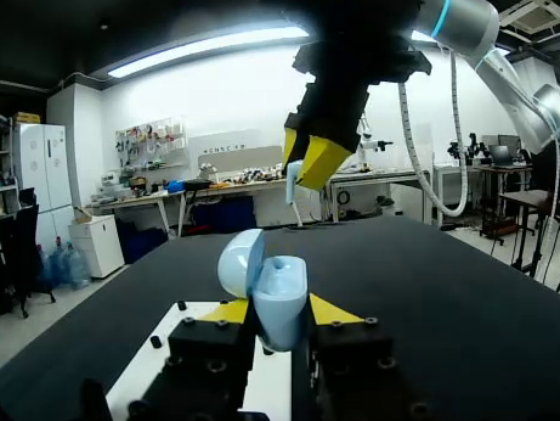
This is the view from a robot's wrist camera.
Camera-to-spot at 230,4 range? About 230 centimeters.
Range to the case @ 272,288? I'd say 11 centimeters.
The spot at 301,386 closer than the spot at 475,230? True or false? True
